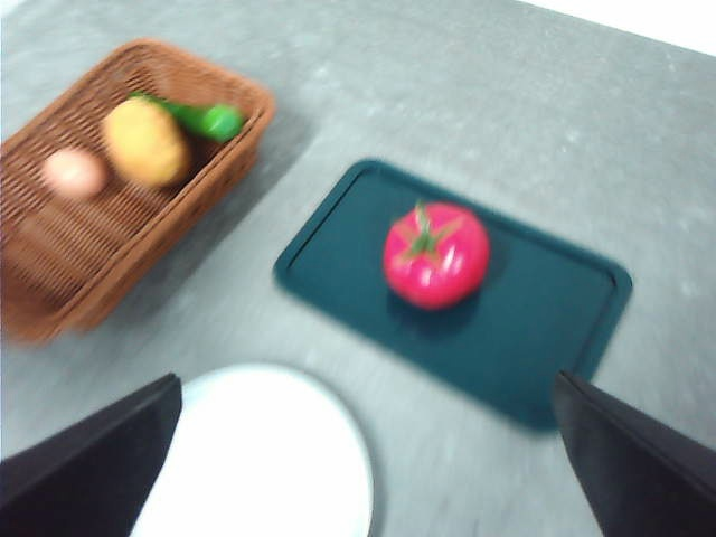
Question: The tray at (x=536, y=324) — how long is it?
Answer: 26.3 centimeters

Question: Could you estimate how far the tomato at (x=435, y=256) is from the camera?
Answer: 35.9 centimeters

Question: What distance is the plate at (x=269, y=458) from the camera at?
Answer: 36.7 centimeters

